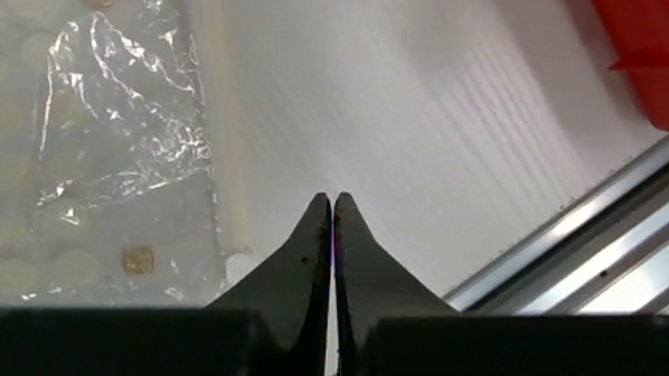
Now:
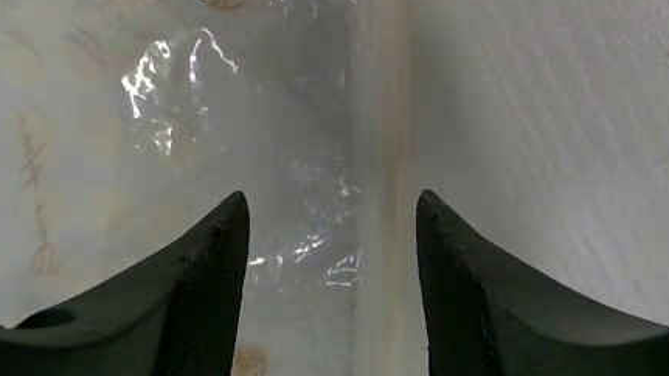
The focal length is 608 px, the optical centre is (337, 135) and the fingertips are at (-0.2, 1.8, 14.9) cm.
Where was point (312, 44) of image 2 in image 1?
[165, 19]
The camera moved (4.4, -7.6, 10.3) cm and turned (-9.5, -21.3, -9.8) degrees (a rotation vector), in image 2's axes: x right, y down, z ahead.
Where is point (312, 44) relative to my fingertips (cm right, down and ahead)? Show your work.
Match in image 1: (165, 19)
Lens distortion: small
Without the rotation = (165, 19) rotated by (9.5, 21.3, 9.8) degrees = (424, -95)
Parallax in y = -95 − 44 = -139 px
Pixels from centre = -95 − 135 = -230 px
Depth = (focal length × move down − pixels from centre × move ahead) / parallax = (608 × (-7.6) − (-230) × 10.3) / (-139) = (-4620.8 − (-2369)) / (-139) = -2251.8 / (-139) = 16.2 cm
Right of the camera = (x − centre x) × depth / focal length = (312 − 337) × 16.2 / 608 = -0.7 cm
Down from the camera = (y − centre y) × depth / focal length = (44 − 135) × 16.2 / 608 = -2.4 cm
From the fingertips = (right, down, depth) − fingertips = (-0.7, -2.4, 16.2) − (-0.2, 1.8, 14.9) = (-0.5, -4.2, 1.3) cm
Between the fingers? no
